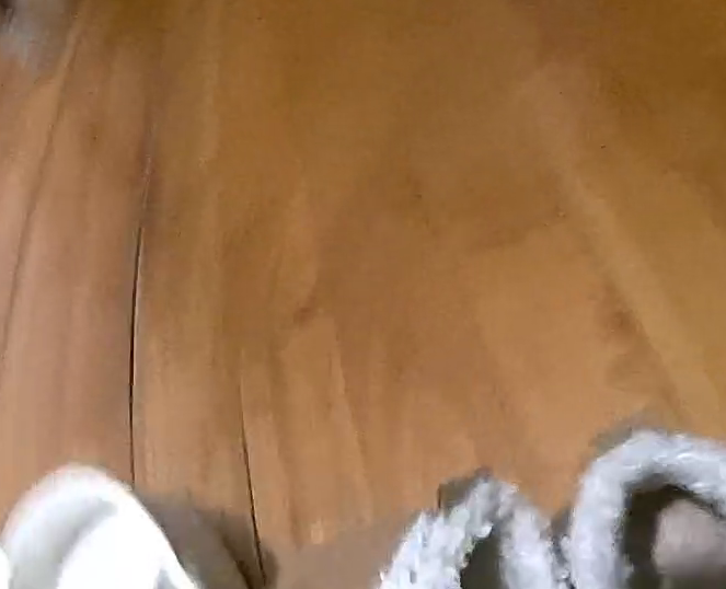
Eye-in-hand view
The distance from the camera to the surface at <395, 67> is 0.59 m.
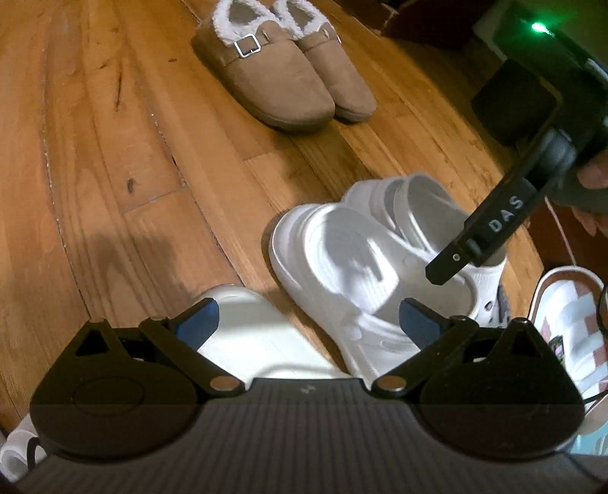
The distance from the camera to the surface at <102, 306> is 0.20 m.
